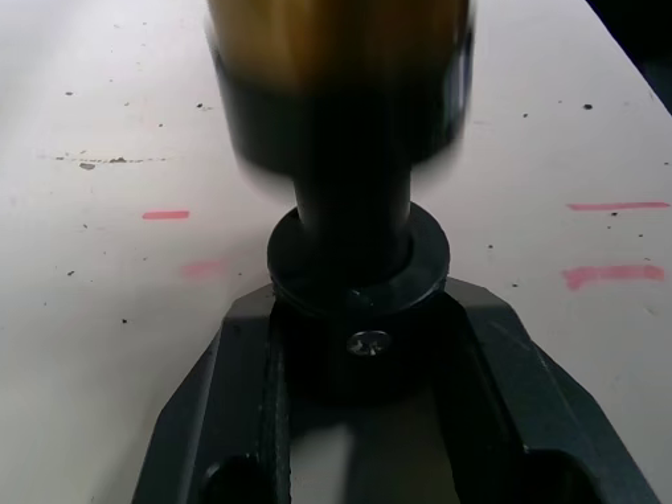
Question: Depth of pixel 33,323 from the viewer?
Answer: 9.8 cm

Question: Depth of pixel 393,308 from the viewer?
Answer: 7.3 cm

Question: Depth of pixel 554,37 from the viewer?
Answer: 17.3 cm

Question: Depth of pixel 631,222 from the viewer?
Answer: 11.8 cm

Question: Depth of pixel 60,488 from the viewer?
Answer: 7.9 cm

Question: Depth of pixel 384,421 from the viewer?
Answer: 8.9 cm

